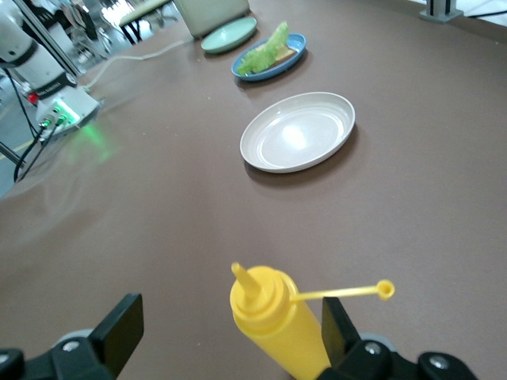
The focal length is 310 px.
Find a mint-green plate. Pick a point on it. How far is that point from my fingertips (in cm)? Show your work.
Where the fingertips would meet: pixel (235, 302), depth: about 16.4 cm
Mint-green plate: pixel (230, 36), depth: about 103.4 cm
Ahead = object depth - fingertip depth = 103.4 - 16.4 = 87.0 cm
Right of the fingertips: about -7.6 cm
Down from the fingertips: about -58.7 cm
Total distance = sqrt(ahead^2 + right^2 + down^2) = sqrt(87.0^2 + (-7.6)^2 + (-58.7)^2) = 105.2 cm
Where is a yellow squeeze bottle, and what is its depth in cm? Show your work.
Position in the image: (282, 326)
Edges: (248, 337), (304, 302)
Size in pixels = sqrt((304 - 248)^2 + (337 - 302)^2) = 66 px
True size: about 4.2 cm
Depth = focal length * true size / size in pixels = 310 * 4.2 / 66 = 19.7 cm
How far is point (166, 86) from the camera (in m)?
0.971
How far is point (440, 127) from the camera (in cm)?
43.3
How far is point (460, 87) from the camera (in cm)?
47.2
